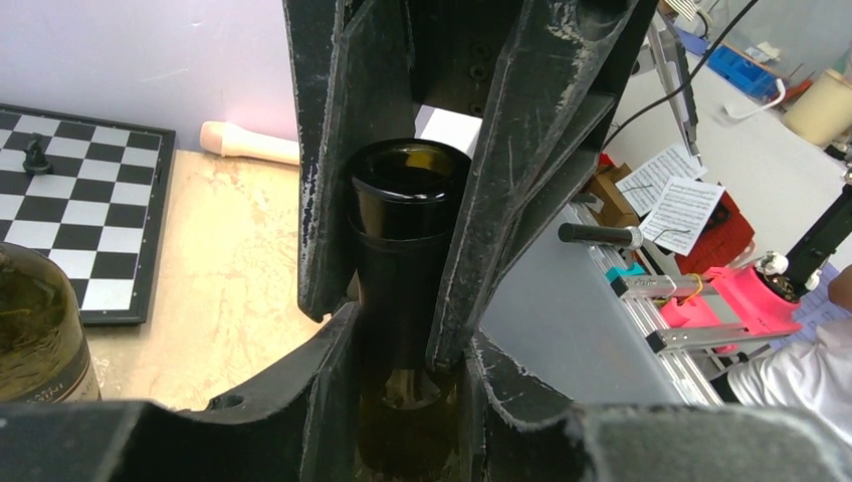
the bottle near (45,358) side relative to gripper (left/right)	Left.
